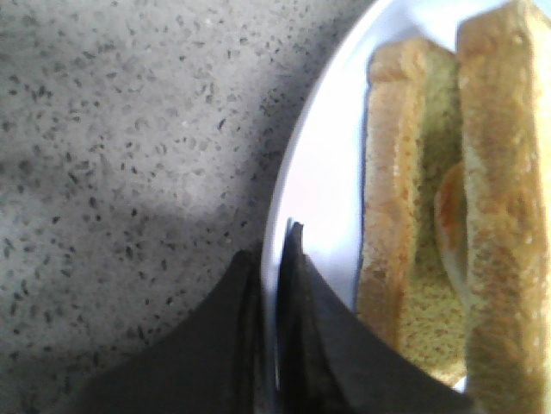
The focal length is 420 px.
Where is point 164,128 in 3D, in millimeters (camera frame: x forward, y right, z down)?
(121, -32, -17)

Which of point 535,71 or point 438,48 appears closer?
point 535,71

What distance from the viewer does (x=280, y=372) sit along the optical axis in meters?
0.105

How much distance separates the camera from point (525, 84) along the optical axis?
103 mm

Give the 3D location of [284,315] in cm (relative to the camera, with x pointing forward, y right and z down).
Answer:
(10.6, 0.2, 3.2)

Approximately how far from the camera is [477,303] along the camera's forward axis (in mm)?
106

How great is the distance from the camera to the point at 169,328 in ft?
0.399

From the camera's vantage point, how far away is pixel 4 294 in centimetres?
10.2

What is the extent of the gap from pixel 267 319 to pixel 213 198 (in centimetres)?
4.0

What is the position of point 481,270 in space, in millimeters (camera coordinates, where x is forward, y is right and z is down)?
(105, 51, 20)

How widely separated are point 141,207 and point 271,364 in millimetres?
54

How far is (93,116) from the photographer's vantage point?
4.41 inches

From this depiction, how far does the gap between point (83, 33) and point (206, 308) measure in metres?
0.078

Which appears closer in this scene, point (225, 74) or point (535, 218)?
point (535, 218)

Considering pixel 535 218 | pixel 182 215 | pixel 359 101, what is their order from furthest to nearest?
pixel 359 101 > pixel 182 215 > pixel 535 218

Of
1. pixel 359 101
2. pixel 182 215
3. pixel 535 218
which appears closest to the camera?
pixel 535 218

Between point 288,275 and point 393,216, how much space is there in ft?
0.142

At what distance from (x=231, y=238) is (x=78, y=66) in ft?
0.208

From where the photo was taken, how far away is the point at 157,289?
120 mm

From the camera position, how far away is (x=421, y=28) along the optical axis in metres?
0.153

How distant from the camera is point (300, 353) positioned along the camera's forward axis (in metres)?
0.080
